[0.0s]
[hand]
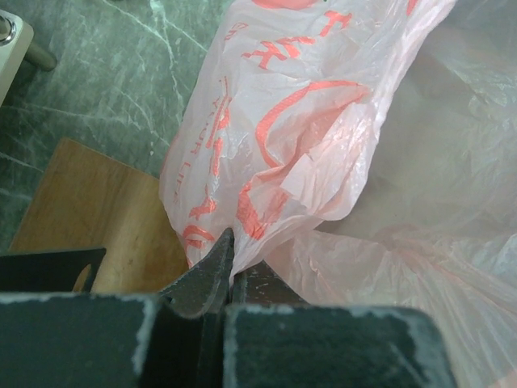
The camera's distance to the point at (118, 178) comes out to 37.7 centimetres.
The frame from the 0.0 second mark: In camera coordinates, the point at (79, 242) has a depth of 37.3 centimetres.
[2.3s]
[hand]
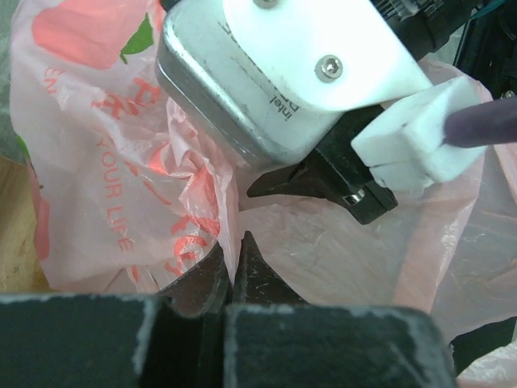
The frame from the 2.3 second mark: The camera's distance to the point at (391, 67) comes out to 9.9 centimetres.
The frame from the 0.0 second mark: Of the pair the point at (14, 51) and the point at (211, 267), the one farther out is the point at (14, 51).
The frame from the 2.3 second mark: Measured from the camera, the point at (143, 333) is 3.3 centimetres away.
